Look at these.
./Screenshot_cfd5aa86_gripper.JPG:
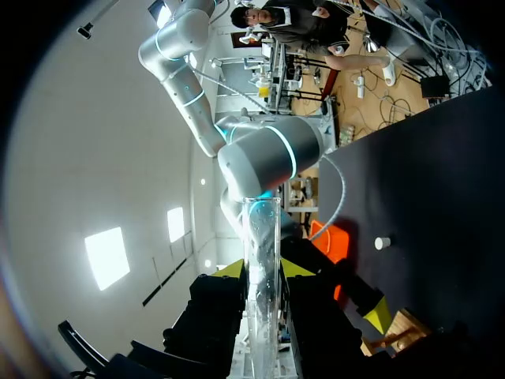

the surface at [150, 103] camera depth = 6.1 feet
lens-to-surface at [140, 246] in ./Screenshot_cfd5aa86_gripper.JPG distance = 6.0 feet
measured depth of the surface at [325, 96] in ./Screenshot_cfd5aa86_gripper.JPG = 6.5 feet
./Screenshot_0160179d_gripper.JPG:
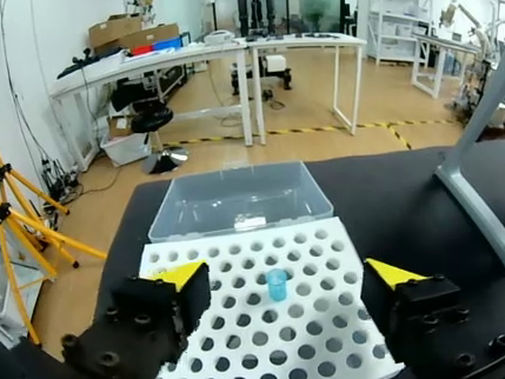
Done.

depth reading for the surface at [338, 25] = 15.0 feet
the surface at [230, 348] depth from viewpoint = 0.3 feet
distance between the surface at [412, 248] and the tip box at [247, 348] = 0.6 feet
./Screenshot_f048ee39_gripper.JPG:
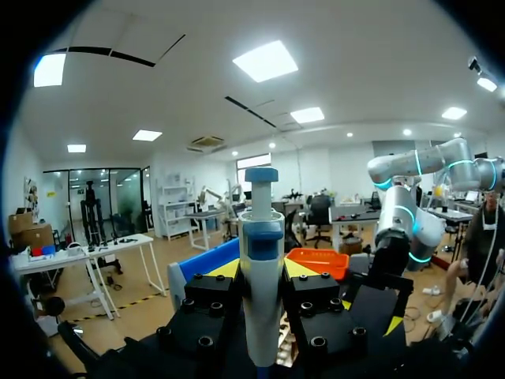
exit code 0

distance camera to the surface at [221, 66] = 4.9 feet
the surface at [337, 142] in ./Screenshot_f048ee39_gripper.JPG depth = 15.4 feet
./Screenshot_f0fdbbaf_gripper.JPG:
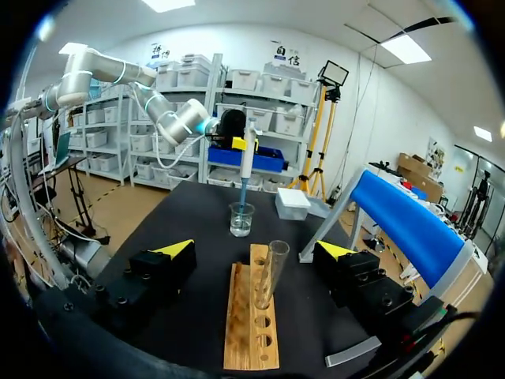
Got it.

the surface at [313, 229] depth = 1.7 feet
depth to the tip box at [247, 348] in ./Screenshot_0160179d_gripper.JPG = 0.3 feet
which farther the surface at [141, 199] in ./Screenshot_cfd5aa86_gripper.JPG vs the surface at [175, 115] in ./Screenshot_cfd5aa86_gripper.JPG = the surface at [175, 115] in ./Screenshot_cfd5aa86_gripper.JPG
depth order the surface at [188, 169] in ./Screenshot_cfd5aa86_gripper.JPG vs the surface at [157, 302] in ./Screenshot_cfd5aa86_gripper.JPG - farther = the surface at [188, 169] in ./Screenshot_cfd5aa86_gripper.JPG
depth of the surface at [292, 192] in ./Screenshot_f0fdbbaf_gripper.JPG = 2.1 feet
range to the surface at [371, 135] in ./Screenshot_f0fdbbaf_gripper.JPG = 7.3 feet
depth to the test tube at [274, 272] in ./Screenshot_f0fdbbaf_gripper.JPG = 0.5 feet
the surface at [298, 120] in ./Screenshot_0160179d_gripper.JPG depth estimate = 6.8 feet
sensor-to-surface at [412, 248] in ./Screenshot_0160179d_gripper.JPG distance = 0.6 feet
